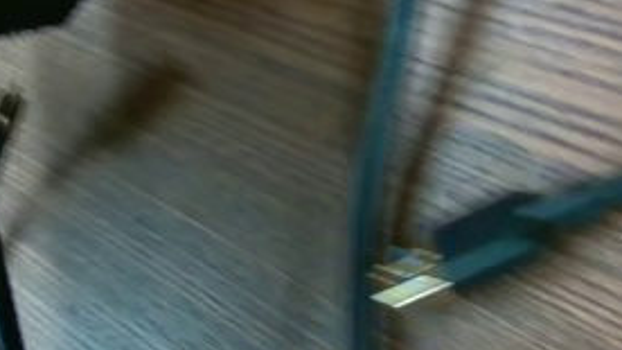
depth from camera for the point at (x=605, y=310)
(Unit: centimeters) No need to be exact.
14

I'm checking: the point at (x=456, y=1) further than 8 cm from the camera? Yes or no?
Yes

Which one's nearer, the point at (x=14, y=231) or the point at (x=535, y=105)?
point at (x=535, y=105)

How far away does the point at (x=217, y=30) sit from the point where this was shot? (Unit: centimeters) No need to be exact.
19

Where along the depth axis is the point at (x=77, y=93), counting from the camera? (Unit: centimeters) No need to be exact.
21

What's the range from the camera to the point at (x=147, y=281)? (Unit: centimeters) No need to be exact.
19

